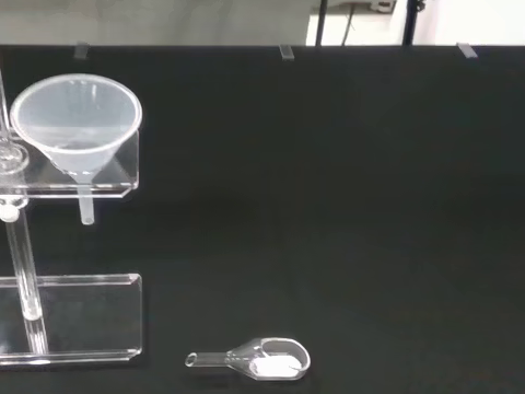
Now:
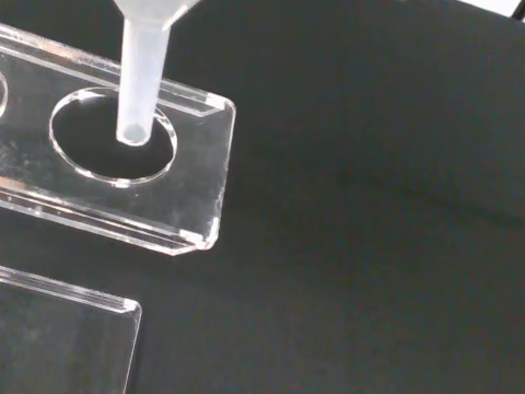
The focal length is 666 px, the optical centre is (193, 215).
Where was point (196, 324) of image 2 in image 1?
[177, 279]
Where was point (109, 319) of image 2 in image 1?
[123, 288]
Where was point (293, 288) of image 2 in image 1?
[236, 245]
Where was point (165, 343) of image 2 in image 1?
[161, 293]
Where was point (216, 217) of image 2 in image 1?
[135, 176]
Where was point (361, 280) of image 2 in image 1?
[281, 230]
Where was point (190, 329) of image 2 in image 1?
[175, 282]
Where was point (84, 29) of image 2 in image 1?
hidden
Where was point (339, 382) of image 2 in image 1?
[276, 288]
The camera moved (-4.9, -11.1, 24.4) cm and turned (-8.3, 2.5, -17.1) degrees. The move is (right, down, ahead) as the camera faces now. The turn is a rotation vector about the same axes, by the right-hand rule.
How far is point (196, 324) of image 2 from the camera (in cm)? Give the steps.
In image 1: (177, 279)
Lens distortion: small
Corrected for the turn = (177, 279) rotated by (8.3, -2.5, 17.1) degrees = (145, 172)
Shift in y = 172 - 324 = -152 px
Pixels from centre = 172 - 215 = -43 px
Depth = (focal length × move down - pixels from centre × move ahead) / shift = (666 × (-11.1) - (-43) × 24.4) / (-152) = (-7392.6 - (-1049.2)) / (-152) = -6343.4 / (-152) = 41.7 cm
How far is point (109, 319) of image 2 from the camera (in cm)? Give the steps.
In image 1: (123, 288)
Lens distortion: small
Corrected for the turn = (123, 288) rotated by (8.3, -2.5, 17.1) degrees = (90, 165)
Shift in y = 165 - 319 = -154 px
Pixels from centre = 165 - 215 = -50 px
Depth = (focal length × move down - pixels from centre × move ahead) / shift = (666 × (-11.1) - (-50) × 24.4) / (-154) = (-7392.6 - (-1220)) / (-154) = -6172.6 / (-154) = 40.1 cm
